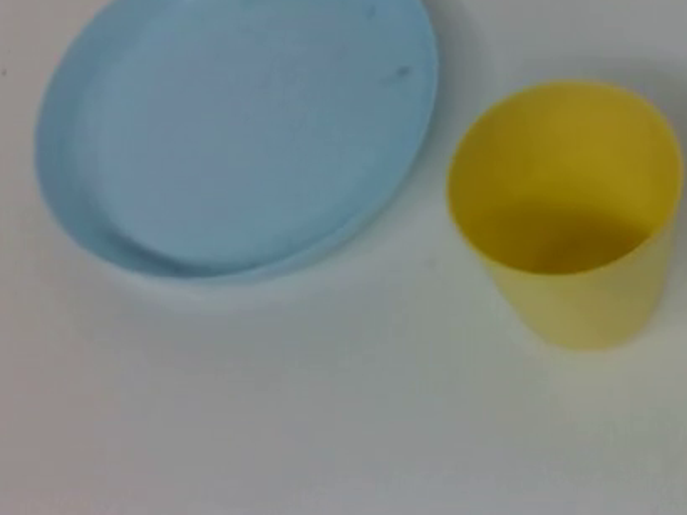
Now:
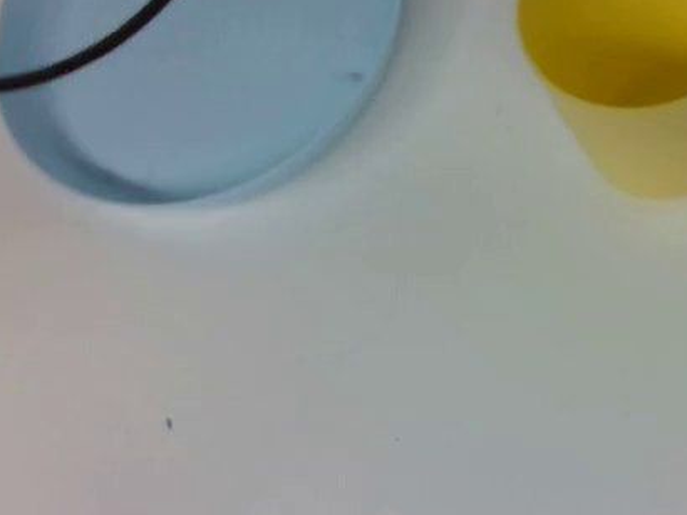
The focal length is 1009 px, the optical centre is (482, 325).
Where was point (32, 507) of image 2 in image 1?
out of view
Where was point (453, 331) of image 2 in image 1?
[387, 477]
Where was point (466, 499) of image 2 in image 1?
out of view
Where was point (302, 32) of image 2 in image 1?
[248, 194]
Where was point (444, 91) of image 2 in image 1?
[381, 250]
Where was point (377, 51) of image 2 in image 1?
[319, 212]
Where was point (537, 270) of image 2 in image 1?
[467, 419]
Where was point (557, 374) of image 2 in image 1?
out of view
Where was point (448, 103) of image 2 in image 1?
[384, 261]
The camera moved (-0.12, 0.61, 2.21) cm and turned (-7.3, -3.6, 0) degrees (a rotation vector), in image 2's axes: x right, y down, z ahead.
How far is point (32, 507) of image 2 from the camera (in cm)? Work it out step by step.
Same point in image 1: out of view, so can't triangulate
Depth by eye: about 39.5 cm
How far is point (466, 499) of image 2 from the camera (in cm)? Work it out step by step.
Same point in image 1: out of view, so can't triangulate
Depth by eye: about 35.2 cm
